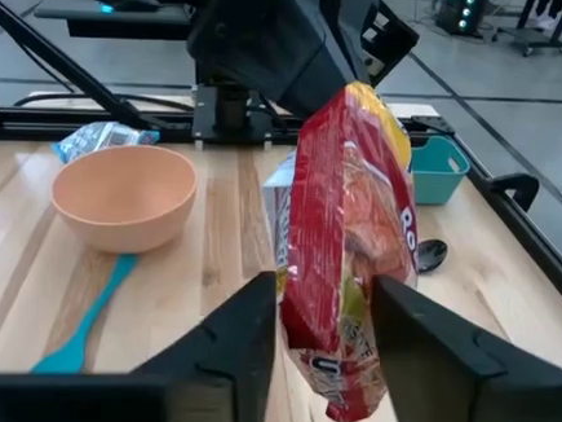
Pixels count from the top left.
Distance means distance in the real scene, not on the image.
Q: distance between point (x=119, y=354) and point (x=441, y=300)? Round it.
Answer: 33 centimetres
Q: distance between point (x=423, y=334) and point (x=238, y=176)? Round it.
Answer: 55 centimetres
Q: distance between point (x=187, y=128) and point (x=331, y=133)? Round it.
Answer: 57 centimetres
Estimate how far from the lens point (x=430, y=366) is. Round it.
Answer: 7 centimetres
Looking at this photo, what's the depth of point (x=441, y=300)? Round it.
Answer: 45 centimetres
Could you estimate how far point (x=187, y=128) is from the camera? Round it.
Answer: 66 centimetres
